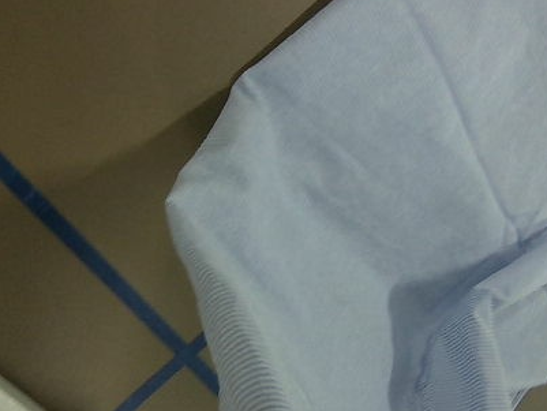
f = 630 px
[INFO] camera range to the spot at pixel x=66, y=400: 35.7 cm
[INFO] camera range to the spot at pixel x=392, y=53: 38.2 cm
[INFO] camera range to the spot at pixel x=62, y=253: 33.9 cm
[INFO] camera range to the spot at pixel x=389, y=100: 38.5 cm
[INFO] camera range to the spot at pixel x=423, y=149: 40.1 cm
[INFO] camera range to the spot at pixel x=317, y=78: 36.7 cm
